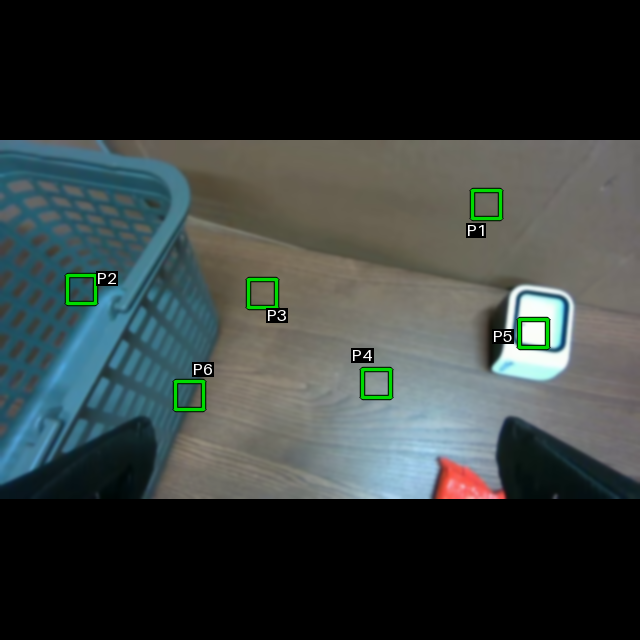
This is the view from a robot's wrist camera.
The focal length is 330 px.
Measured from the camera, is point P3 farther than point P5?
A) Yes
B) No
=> A
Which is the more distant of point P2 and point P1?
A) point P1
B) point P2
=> B
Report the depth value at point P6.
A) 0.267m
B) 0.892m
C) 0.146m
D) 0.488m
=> D
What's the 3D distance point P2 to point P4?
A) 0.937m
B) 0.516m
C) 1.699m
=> B
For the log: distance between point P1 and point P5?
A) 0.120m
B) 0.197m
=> B
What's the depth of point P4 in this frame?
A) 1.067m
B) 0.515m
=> B
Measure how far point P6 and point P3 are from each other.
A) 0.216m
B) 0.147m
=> A
